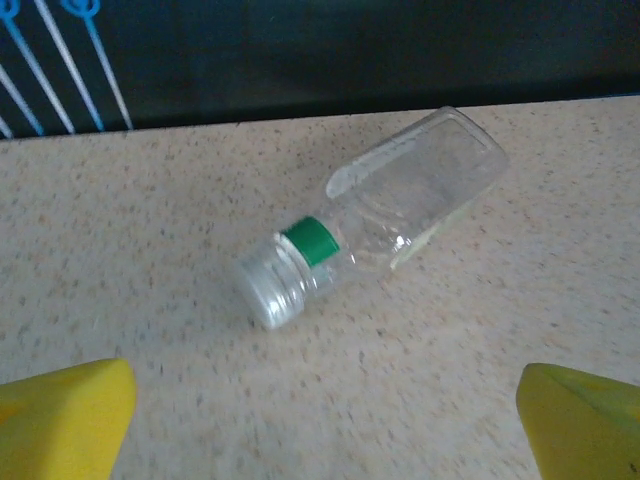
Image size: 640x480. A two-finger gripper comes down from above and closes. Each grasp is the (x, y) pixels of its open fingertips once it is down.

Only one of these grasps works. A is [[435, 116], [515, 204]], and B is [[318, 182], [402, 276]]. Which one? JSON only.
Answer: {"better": "B", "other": "slips"}

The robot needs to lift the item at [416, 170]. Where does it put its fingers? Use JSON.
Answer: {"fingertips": [[325, 172], [413, 276]]}

